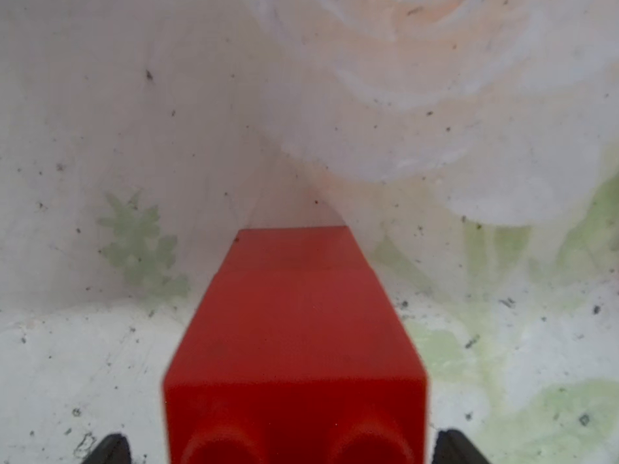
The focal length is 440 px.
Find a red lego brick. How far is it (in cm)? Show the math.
Location: (295, 385)
Opposite edges: (167, 421), (425, 421)
Apparent span = 425 - 167 = 258 px
Physical span ≈ 3.0 cm
Depth = focal length × physical span / apparent span = 440 × 3.0 / 258 = 5.1 cm
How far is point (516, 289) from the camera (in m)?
0.129
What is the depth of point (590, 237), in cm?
12.6
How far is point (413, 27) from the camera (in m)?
0.118
